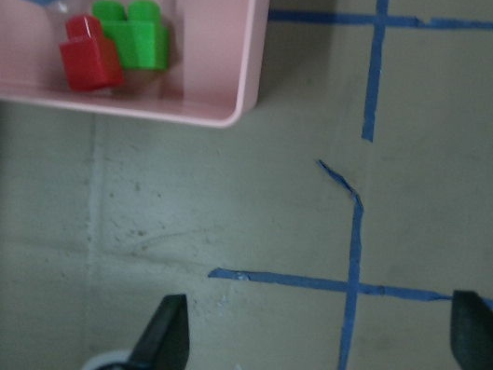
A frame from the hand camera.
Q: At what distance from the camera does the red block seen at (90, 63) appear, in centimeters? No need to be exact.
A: around 33 cm
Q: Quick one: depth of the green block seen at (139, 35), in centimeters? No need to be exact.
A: around 36 cm
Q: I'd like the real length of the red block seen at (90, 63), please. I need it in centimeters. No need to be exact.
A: around 6 cm
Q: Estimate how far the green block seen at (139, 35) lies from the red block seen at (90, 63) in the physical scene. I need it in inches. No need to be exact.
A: around 2 in
